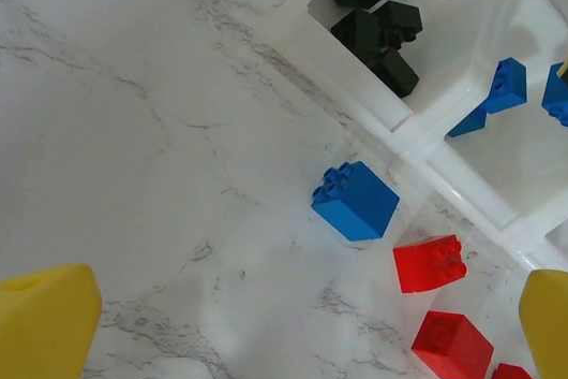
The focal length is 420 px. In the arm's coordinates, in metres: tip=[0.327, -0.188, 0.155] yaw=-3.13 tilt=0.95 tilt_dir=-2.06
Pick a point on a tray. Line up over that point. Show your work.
Tray: at (436, 133)
Where the gripper would land: (153, 281)
Offset right in the image ≈ 0.157 m
Offset up in the image ≈ 0.095 m
Image right, in the arm's axes = (cos(yaw), sin(yaw)) = (cos(-3.13), sin(-3.13)) = (-1.000, -0.012)
Image up, in the arm's axes = (-sin(yaw), cos(yaw)) = (0.012, -1.000)
Move = offset right · image right + offset up · image up = 0.157 · (-1.000, -0.012) + 0.095 · (0.012, -1.000) = (-0.156, -0.097) m
New position = tip + move = (0.327, -0.188) + (-0.156, -0.097) = (0.171, -0.285) m
Distance to move = √((-0.156)² + (-0.097)²) = 0.184 m
Lined up before the move (within 0.02 m)? 0.184 ≥ 0.02, so no
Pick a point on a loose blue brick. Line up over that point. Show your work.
Loose blue brick: at (355, 200)
Where the gripper would land: (153, 281)
Offset right in the image ≈ 0.105 m
Offset up in the image ≈ 0.048 m
Image right, in the arm's axes = (cos(yaw), sin(yaw)) = (cos(-3.13), sin(-3.13)) = (-1.000, -0.012)
Image up, in the arm's axes = (-sin(yaw), cos(yaw)) = (0.012, -1.000)
Move = offset right · image right + offset up · image up = 0.105 · (-1.000, -0.012) + 0.048 · (0.012, -1.000) = (-0.104, -0.049) m
New position = tip + move = (0.327, -0.188) + (-0.104, -0.049) = (0.223, -0.237) m
Distance to move = √((-0.104)² + (-0.049)²) = 0.115 m
Lined up before the move (within 0.02 m)? 0.115 ≥ 0.02, so no
